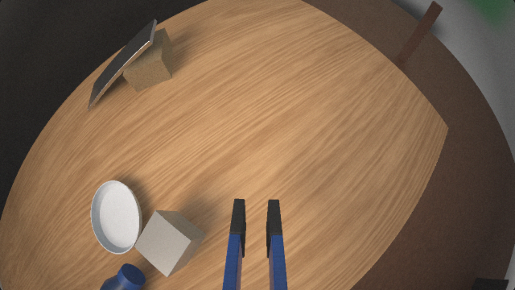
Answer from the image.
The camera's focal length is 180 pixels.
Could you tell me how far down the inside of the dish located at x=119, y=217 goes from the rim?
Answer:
1.2 cm.
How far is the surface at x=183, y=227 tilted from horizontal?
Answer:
90 degrees.
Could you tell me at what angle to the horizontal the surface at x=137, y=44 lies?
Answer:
20 degrees.
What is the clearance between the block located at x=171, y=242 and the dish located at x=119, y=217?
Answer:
1.8 cm.
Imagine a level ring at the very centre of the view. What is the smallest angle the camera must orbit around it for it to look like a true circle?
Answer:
20 degrees.
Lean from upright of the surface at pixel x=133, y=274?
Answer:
0 degrees.
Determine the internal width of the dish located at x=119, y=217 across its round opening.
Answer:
8.5 cm.
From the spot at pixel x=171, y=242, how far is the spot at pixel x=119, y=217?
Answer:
10.6 cm.
